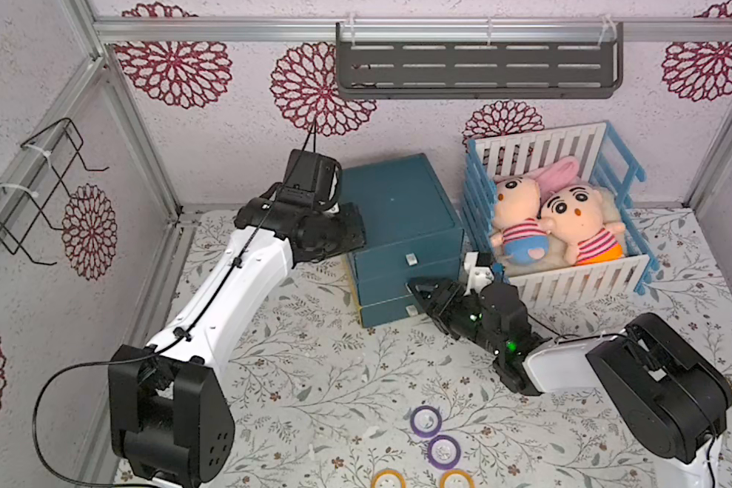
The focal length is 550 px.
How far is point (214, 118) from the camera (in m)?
1.104
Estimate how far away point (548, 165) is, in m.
1.136
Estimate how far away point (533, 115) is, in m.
1.123
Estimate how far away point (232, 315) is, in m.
0.528
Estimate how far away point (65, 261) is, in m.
0.912
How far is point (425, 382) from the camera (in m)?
0.969
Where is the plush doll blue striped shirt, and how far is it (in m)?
(527, 244), 1.031 m
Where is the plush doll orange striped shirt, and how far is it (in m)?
(575, 215), 1.022 m
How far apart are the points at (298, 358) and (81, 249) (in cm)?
41.8
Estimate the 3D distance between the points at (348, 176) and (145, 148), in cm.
46.2
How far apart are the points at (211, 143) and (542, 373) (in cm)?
82.3
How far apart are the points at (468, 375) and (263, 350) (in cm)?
37.6
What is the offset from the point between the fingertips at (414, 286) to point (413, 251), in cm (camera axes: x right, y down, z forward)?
-0.3, -6.1, -3.8
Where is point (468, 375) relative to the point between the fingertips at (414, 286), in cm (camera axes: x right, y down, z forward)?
9.5, 15.7, 1.9
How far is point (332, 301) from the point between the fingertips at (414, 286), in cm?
21.0
